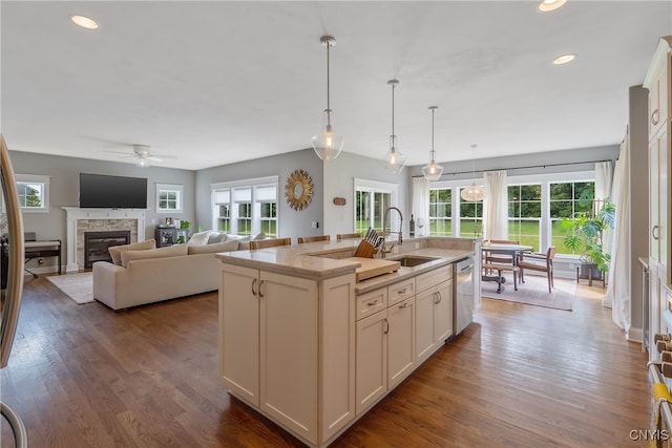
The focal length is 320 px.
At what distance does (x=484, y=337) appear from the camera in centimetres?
348

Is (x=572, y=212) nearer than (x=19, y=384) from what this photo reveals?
No

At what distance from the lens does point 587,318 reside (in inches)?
161

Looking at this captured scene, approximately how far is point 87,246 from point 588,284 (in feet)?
35.4

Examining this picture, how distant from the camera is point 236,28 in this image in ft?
7.68

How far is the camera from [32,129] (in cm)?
497

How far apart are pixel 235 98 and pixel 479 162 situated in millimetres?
6112

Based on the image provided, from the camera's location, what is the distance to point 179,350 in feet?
10.2

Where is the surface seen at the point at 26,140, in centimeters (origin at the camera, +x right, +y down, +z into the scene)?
(-553, -150, 570)

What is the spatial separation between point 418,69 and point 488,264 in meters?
4.01

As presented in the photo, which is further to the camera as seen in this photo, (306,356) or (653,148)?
(653,148)

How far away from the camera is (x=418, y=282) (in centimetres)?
258

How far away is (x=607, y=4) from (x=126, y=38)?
339 cm

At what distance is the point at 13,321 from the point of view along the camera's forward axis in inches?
32.4

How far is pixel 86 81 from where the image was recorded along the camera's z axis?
10.6 ft

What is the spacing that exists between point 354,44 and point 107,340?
3.75 m

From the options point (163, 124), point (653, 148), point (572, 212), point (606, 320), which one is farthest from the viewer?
point (572, 212)

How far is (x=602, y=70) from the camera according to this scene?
3008 mm

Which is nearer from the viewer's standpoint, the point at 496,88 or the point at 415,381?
the point at 415,381

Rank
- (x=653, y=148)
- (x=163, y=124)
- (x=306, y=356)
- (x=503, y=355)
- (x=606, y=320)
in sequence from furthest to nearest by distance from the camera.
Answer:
1. (x=163, y=124)
2. (x=606, y=320)
3. (x=503, y=355)
4. (x=653, y=148)
5. (x=306, y=356)

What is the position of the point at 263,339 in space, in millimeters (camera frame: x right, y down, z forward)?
(-463, 732, 2021)

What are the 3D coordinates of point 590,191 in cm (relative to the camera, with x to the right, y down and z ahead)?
(514, -66, 644)

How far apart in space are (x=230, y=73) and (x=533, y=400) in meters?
3.75
